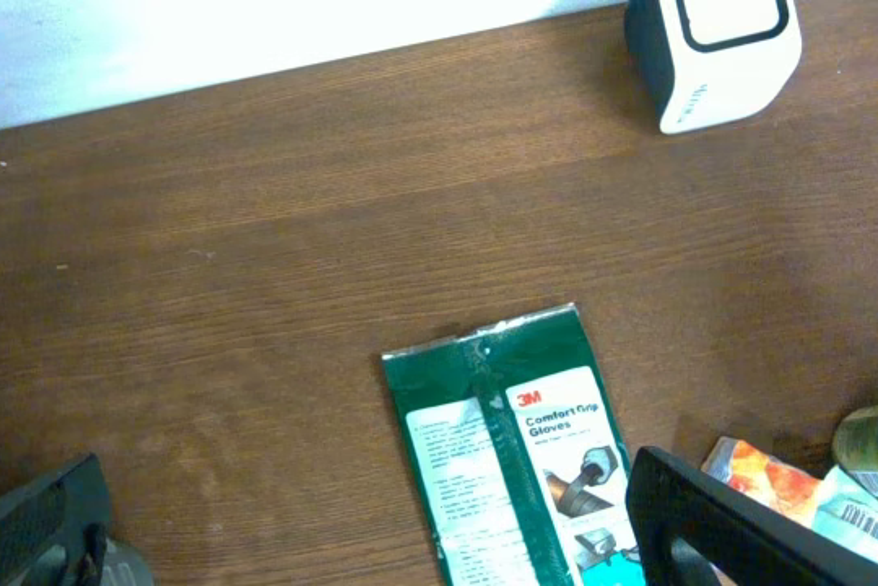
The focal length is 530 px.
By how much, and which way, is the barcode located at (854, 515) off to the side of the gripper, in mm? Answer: Probably 281 mm right.
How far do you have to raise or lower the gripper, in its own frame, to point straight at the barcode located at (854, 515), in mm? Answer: It's 176 mm down.
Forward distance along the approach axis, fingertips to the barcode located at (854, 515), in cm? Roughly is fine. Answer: Roughly 15 cm.
